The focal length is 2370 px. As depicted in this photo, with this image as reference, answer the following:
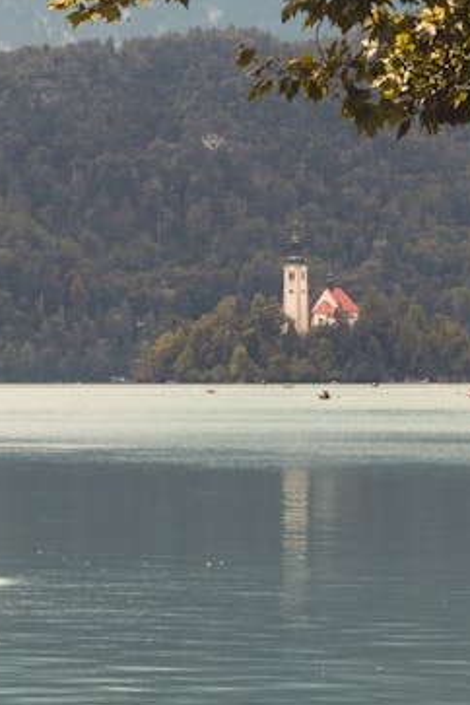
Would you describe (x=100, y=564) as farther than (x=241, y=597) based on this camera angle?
Yes

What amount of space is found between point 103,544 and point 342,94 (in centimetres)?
4620

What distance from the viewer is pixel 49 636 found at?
135 ft

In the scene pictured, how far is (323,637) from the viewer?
41310 millimetres

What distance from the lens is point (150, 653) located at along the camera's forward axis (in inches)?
1517

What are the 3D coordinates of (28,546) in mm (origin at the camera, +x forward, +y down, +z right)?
(65812, 5401, -5751)

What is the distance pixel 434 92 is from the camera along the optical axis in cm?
2182

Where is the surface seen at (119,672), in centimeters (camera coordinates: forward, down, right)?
(3565, 483, -174)

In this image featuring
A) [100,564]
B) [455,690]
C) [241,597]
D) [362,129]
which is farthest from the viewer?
[100,564]

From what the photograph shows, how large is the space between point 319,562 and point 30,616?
16.5 metres

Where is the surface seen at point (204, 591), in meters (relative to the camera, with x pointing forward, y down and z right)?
(51.47, 5.19, -0.65)

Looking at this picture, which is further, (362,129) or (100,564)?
(100,564)

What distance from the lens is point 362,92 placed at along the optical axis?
19698 millimetres

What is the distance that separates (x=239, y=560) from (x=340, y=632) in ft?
61.7

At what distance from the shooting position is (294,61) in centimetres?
2065

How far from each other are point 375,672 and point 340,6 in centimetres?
2085

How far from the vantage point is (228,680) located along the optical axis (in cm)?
3473

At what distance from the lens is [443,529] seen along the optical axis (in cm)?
7309

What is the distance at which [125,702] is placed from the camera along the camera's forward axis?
32.0 metres

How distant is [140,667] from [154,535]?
34.3 metres

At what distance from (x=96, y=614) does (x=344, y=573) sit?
1201 centimetres

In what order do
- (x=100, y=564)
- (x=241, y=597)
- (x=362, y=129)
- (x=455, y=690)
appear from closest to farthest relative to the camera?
(x=362, y=129) < (x=455, y=690) < (x=241, y=597) < (x=100, y=564)

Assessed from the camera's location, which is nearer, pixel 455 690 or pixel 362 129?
pixel 362 129
